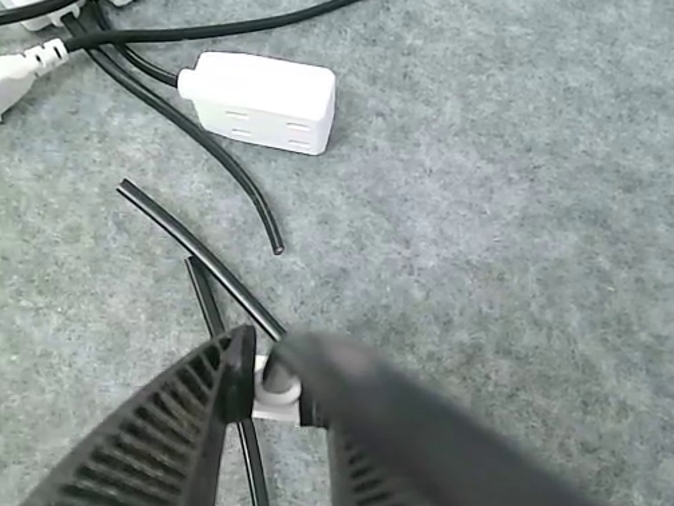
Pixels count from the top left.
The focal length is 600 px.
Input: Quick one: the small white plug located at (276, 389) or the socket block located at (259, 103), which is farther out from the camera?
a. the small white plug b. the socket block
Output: b
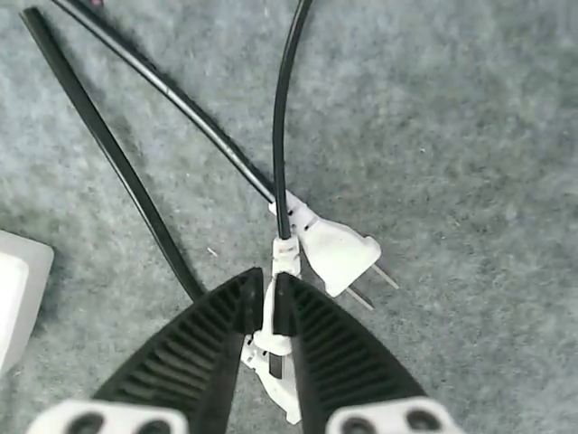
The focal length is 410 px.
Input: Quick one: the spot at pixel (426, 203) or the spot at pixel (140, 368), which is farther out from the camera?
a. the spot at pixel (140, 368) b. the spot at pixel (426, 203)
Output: b
